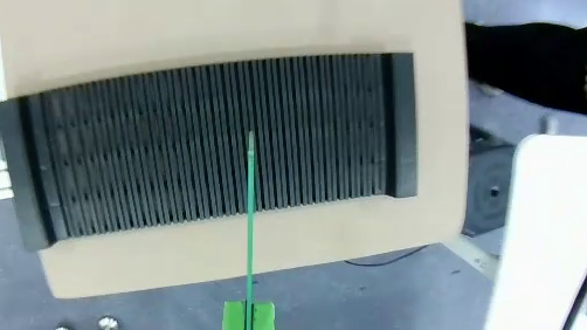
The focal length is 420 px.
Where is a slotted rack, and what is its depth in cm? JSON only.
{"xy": [125, 156], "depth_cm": 46.0}
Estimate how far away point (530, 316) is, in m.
0.683
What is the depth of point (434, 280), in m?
1.666
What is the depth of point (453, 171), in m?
0.545
